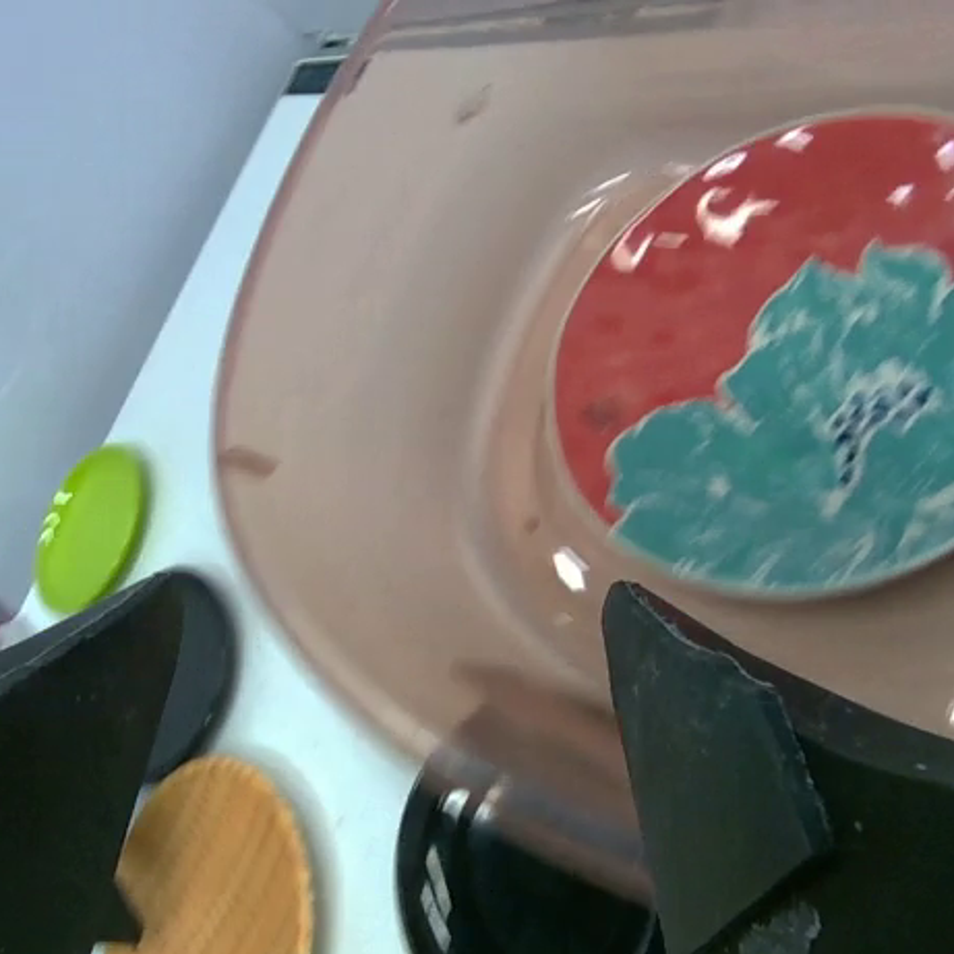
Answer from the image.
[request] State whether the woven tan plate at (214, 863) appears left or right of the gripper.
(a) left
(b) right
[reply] a
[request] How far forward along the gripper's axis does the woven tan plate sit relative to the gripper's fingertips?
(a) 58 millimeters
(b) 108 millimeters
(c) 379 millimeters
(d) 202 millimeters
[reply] a
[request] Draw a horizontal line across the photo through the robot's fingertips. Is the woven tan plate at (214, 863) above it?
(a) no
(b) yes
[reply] a
